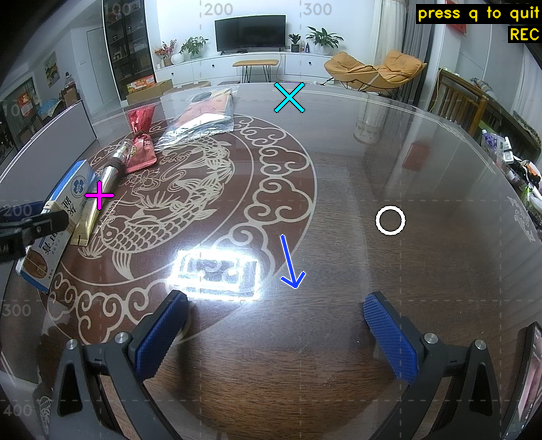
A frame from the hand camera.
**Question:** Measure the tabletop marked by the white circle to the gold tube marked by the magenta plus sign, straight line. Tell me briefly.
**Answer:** Approximately 294 mm.

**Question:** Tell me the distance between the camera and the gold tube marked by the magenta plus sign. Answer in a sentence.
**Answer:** The gold tube marked by the magenta plus sign sits about 174 mm away.

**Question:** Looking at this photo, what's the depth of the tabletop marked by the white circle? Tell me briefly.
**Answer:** Approximately 159 mm.

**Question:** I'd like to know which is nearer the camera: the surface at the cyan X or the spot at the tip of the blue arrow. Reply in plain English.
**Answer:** The spot at the tip of the blue arrow, it seems.

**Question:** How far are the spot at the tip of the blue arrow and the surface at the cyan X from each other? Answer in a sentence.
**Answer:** I get 356 mm.

